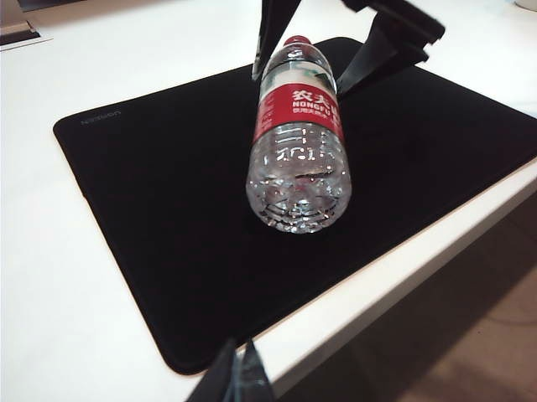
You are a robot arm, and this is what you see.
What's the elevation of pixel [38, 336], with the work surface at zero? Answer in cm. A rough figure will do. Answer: 0 cm
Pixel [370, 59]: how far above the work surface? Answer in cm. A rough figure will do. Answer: 6 cm
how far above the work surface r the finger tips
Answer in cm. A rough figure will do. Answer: 10 cm
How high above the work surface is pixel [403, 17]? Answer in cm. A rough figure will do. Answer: 9 cm
